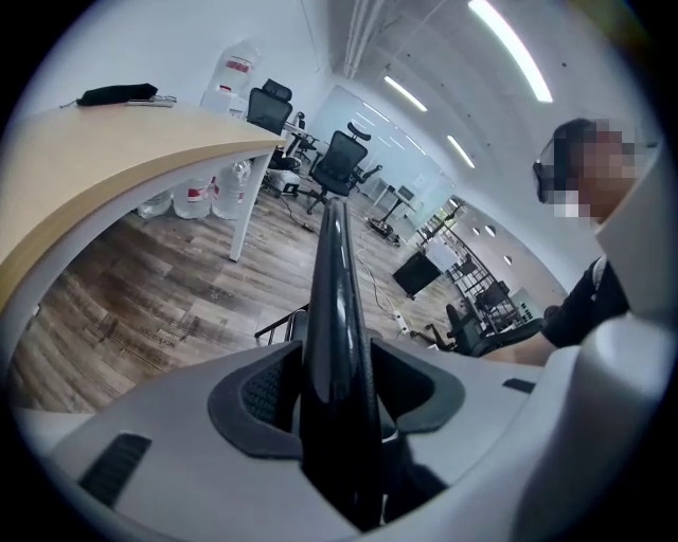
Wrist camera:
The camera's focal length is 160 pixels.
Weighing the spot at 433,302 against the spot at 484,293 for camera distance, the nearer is the spot at 433,302.
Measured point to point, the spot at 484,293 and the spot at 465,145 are 4.73 m apart.
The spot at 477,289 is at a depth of 3.76 m.
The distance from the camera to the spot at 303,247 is 1.42 m.
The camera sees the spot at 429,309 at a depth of 2.01 m.
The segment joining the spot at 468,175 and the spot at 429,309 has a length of 5.70 m.
